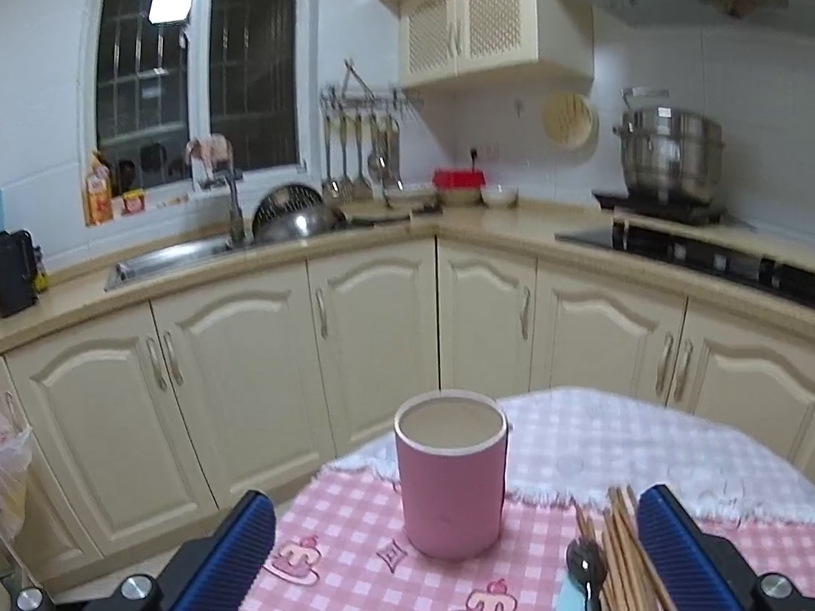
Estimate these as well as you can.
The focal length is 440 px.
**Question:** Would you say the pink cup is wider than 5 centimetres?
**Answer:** yes

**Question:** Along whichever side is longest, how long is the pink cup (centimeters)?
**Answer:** 13.5 centimetres

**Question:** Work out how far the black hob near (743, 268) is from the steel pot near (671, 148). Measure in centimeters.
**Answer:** 33.7 centimetres

